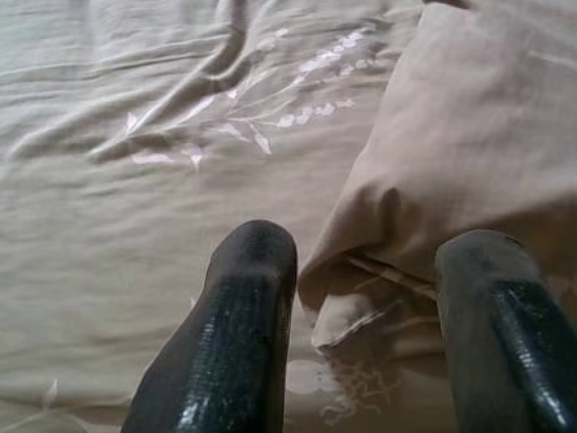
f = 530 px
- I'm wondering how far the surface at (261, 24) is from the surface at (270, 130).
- ~5.0 in.
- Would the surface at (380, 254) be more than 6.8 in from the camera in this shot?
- Yes.
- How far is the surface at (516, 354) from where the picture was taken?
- ~2.4 in.
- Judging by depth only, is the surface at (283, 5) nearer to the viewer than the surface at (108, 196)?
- No.
